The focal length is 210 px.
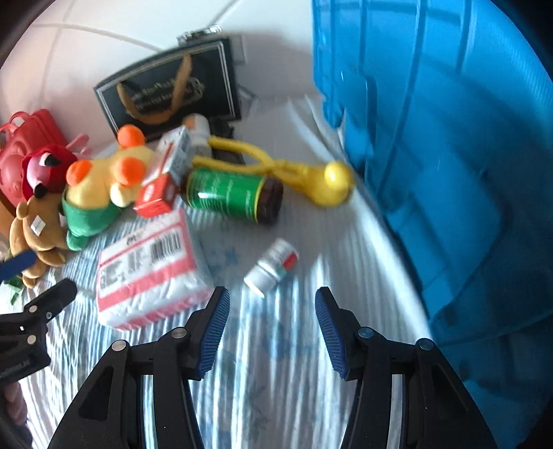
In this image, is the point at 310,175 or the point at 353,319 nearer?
the point at 353,319

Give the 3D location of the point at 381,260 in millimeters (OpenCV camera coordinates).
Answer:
(110, 25, 195)

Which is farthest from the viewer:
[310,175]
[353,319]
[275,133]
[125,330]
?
[275,133]

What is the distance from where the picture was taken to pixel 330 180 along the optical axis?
8.30 inches

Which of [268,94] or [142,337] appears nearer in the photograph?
[142,337]

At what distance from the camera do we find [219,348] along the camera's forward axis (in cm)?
16.3

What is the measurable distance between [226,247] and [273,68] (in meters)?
0.425

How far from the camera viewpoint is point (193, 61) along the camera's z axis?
240mm

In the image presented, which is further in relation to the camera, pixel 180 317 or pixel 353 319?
pixel 180 317

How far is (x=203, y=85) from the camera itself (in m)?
0.284

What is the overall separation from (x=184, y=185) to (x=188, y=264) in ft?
0.346

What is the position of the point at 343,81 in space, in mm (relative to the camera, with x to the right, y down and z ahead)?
(61, -131, 139)

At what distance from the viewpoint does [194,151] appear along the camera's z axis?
25.0cm

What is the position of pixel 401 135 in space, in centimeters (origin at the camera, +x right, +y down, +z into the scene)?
(7.3, -5.7, 9.5)

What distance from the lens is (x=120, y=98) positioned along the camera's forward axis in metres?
0.252

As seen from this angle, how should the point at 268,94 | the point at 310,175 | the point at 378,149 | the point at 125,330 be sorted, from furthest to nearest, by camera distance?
the point at 268,94, the point at 310,175, the point at 125,330, the point at 378,149

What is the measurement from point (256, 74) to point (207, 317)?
0.502 m

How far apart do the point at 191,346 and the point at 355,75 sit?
0.193 metres

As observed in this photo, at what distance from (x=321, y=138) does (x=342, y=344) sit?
0.311m

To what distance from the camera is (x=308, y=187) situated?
22.8 cm

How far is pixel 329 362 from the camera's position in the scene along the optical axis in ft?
0.495

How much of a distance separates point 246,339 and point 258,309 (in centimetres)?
2.9

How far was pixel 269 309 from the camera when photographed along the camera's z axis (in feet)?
0.591
